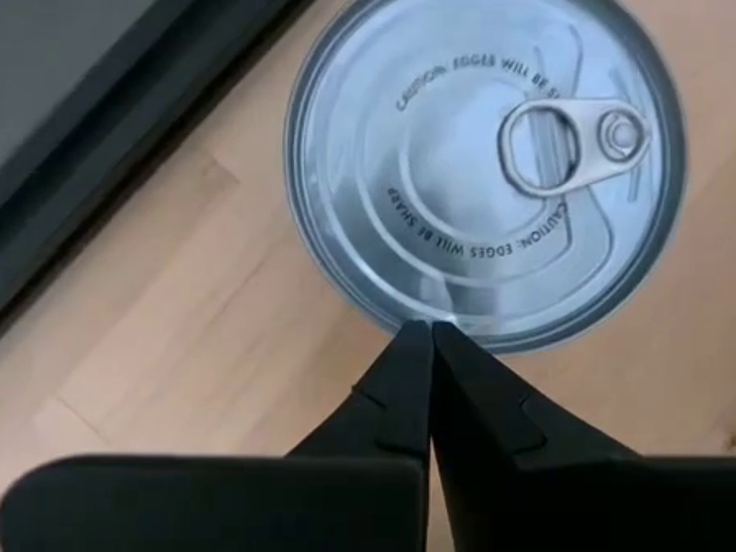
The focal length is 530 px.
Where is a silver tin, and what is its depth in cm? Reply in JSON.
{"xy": [460, 232], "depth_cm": 11.5}
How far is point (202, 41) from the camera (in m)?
0.12
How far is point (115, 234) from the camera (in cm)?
14.0
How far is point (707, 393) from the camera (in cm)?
14.8
